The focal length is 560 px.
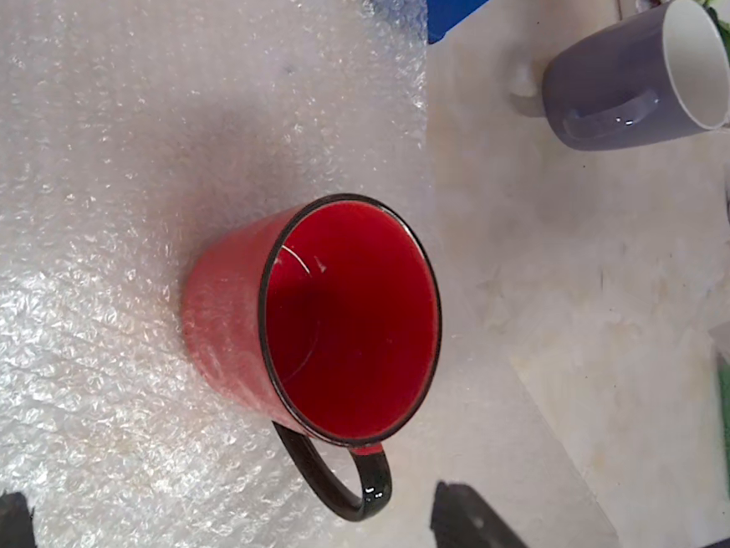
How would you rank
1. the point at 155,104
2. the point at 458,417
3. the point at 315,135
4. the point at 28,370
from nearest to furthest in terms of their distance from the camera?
the point at 28,370 < the point at 155,104 < the point at 315,135 < the point at 458,417

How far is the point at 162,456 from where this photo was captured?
250mm

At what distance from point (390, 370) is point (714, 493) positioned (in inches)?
16.90

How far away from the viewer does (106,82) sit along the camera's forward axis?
0.781 ft

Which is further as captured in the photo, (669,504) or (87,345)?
(669,504)

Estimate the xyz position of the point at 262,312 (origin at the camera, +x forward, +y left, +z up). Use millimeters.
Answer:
(197, 37, -12)

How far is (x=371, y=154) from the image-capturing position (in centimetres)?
34.7

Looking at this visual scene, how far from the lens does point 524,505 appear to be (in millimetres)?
411

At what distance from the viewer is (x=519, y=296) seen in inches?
16.85

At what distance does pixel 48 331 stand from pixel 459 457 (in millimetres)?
256

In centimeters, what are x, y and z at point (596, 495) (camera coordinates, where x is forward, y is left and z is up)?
(46.1, -15.2, -14.2)

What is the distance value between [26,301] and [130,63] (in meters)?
0.117

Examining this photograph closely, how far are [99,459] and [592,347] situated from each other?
36.7 cm

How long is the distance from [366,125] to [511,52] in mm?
161

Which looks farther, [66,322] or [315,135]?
[315,135]

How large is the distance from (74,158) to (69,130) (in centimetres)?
1.3

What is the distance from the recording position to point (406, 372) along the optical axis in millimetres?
245

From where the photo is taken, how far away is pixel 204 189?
10.65 inches

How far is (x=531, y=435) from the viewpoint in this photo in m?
0.422

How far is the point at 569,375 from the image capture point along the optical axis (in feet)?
1.494

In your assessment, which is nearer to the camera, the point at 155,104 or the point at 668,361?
the point at 155,104

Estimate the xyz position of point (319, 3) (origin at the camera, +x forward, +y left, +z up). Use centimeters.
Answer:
(32.8, 2.8, 15.2)

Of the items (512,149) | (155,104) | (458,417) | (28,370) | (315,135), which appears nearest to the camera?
(28,370)
